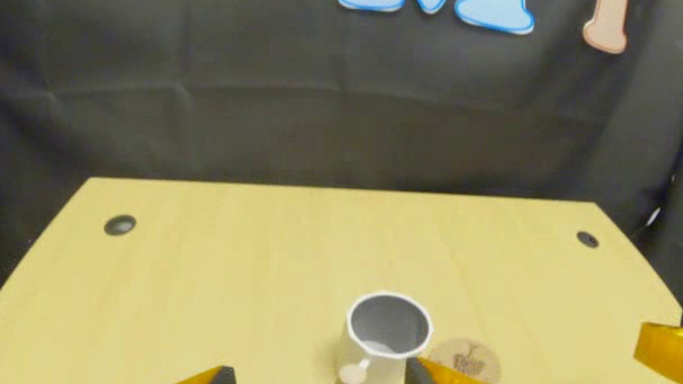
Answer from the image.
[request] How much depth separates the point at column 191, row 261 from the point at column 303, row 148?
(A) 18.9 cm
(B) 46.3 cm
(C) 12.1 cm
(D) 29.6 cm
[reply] (D)
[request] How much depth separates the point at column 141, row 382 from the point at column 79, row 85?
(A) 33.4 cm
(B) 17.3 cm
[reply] (A)
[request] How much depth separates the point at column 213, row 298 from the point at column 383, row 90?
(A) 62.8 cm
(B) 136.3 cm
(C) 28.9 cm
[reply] (C)
